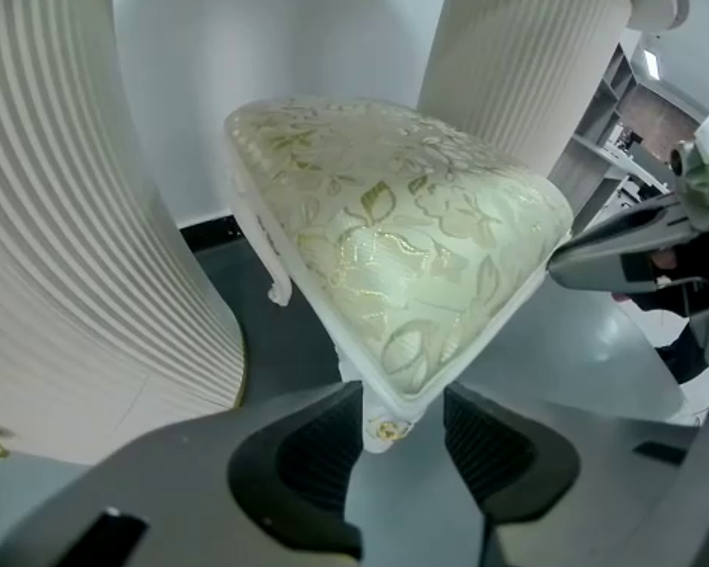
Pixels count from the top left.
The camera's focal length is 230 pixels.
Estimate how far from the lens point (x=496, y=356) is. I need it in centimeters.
45.7 cm
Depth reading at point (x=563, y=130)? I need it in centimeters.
20.7 cm
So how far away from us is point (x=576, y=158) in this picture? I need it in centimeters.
61.4 cm
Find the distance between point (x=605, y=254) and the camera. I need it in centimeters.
7.7 cm
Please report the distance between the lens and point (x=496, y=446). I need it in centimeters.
5.5 cm
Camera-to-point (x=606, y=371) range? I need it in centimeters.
39.4 cm
